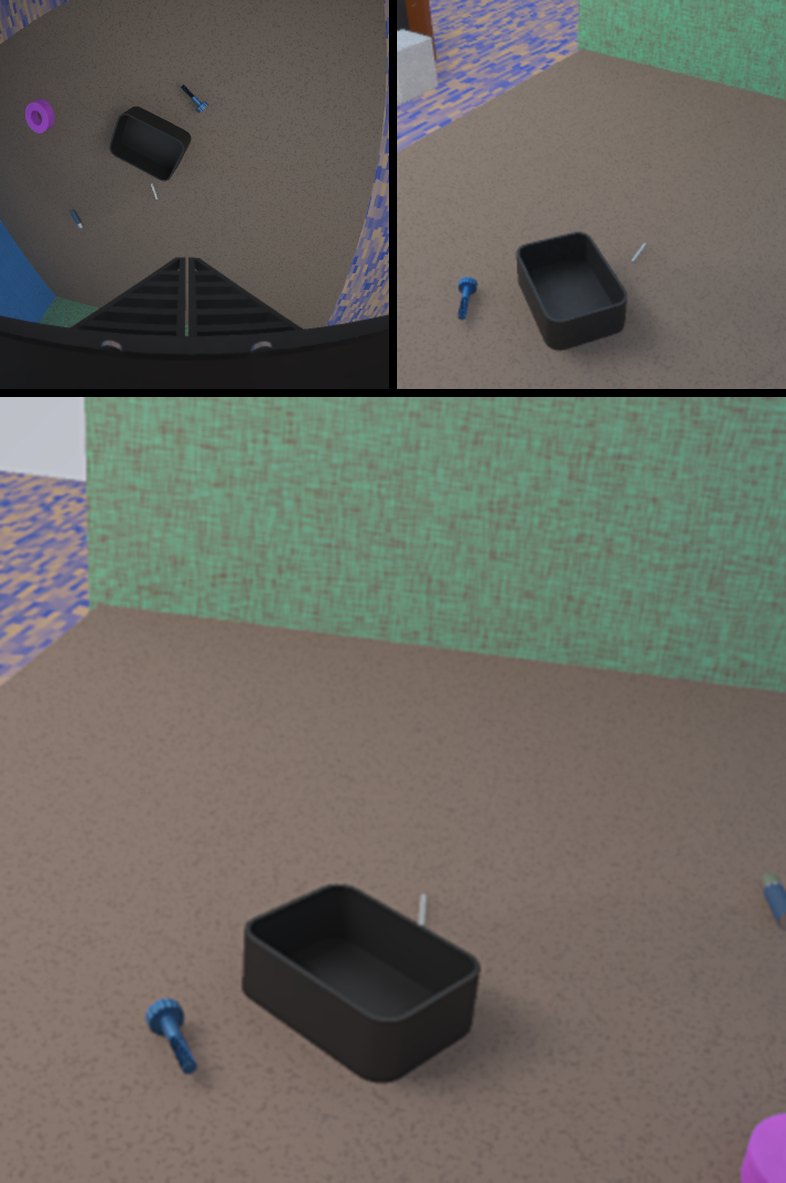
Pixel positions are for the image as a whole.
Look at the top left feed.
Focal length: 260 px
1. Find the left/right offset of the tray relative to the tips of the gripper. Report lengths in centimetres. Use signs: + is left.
6
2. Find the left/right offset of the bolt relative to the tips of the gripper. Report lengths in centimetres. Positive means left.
-1
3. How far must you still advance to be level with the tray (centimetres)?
35
